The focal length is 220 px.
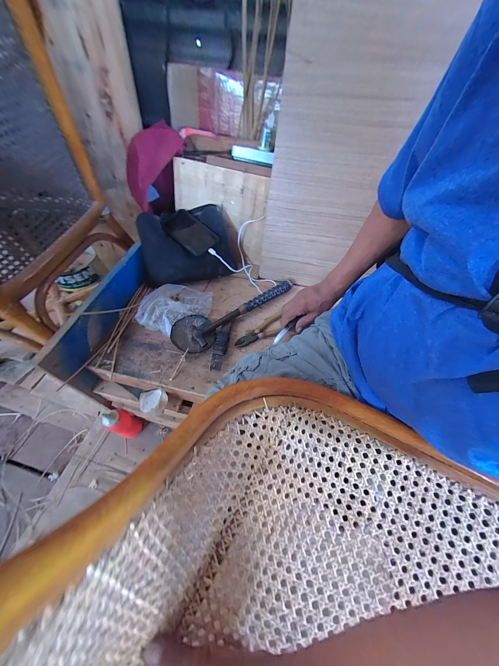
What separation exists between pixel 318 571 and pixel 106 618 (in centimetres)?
21.5

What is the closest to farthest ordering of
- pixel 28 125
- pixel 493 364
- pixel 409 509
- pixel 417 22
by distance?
pixel 493 364 < pixel 409 509 < pixel 417 22 < pixel 28 125

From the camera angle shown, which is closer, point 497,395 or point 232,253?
point 497,395

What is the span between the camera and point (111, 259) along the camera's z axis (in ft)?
2.985

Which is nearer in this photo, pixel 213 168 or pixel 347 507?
pixel 347 507

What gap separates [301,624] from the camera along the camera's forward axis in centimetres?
24.3

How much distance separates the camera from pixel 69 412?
0.704 meters

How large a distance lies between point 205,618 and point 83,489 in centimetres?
52.5

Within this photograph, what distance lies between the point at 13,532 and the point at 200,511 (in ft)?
2.142

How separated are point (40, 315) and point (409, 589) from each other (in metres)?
0.768

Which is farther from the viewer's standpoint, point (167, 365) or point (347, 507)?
point (167, 365)

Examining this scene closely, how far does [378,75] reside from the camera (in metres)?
0.382

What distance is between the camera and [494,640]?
0.454 ft

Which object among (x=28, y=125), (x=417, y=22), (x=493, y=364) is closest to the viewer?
(x=493, y=364)

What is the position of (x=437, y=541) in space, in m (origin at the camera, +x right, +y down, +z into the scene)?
(0.221, 0.244, 0.259)

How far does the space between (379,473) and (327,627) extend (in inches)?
6.66

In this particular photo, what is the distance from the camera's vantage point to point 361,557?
257 mm

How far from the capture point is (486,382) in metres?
0.196

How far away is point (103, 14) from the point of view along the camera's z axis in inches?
18.28

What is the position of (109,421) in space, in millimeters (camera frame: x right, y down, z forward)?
(-336, 212, 529)

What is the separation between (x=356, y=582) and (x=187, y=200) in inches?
30.73

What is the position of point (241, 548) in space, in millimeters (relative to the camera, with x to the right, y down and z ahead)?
(-9, 254, 261)

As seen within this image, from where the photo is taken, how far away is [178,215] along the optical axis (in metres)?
0.609
